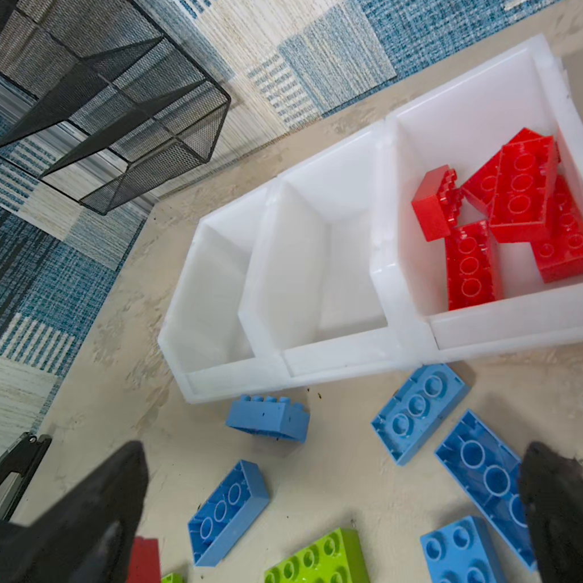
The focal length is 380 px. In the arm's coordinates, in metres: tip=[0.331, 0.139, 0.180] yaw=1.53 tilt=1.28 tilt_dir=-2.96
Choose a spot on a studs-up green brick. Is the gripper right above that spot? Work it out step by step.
Studs-up green brick: pixel (327, 568)
Spot straight below the gripper: (509, 538)
Offset right in the picture: about -0.110 m
Offset up in the picture: about -0.005 m
Picture right, in the arm's axes = (cos(yaw), sin(yaw)) = (cos(1.53), sin(1.53)) = (0.041, 0.999)
Picture up, in the arm's axes = (-sin(yaw), cos(yaw)) = (-0.999, 0.041)
Move = offset right * picture right + offset up * picture up = -0.110 * (0.041, 0.999) + (-0.005) * (-0.999, 0.041) = (0.000, -0.110) m
New position = tip + move = (0.331, 0.139) + (0.000, -0.110) = (0.331, 0.029) m
Length of the move = sqrt(0.000^2 + (-0.110)^2) = 0.110 m
Lined up (within 0.02 m)? 0.110 >= 0.02, so no
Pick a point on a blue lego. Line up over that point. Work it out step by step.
Blue lego: pixel (433, 390)
Spot straight below the gripper: (509, 538)
Offset right in the picture: about -0.029 m
Offset up in the picture: about 0.079 m
Picture right, in the arm's axes = (cos(yaw), sin(yaw)) = (cos(1.53), sin(1.53)) = (0.041, 0.999)
Picture up, in the arm's axes = (-sin(yaw), cos(yaw)) = (-0.999, 0.041)
Move = offset right * picture right + offset up * picture up = -0.029 * (0.041, 0.999) + 0.079 * (-0.999, 0.041) = (-0.080, -0.026) m
New position = tip + move = (0.331, 0.139) + (-0.080, -0.026) = (0.251, 0.113) m
Length of the move = sqrt((-0.080)^2 + (-0.026)^2) = 0.084 m
Lined up before moving (within 0.02 m)? 0.084 >= 0.02, so no
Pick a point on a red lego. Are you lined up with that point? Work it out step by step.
Red lego: pixel (437, 201)
Spot straight below the gripper: (509, 538)
Offset right in the picture: about 0.017 m (measured in the arm's xy plane; from this camera angle, the point appears left of the landing spot)
Offset up in the picture: about 0.175 m
Picture right, in the arm's axes = (cos(yaw), sin(yaw)) = (cos(1.53), sin(1.53)) = (0.041, 0.999)
Picture up, in the arm's axes = (-sin(yaw), cos(yaw)) = (-0.999, 0.041)
Move = offset right * picture right + offset up * picture up = 0.017 * (0.041, 0.999) + 0.175 * (-0.999, 0.041) = (-0.174, 0.024) m
New position = tip + move = (0.331, 0.139) + (-0.174, 0.024) = (0.157, 0.163) m
Length of the move = sqrt((-0.174)^2 + 0.024^2) = 0.176 m
Lined up (within 0.02 m)? 0.176 >= 0.02, so no
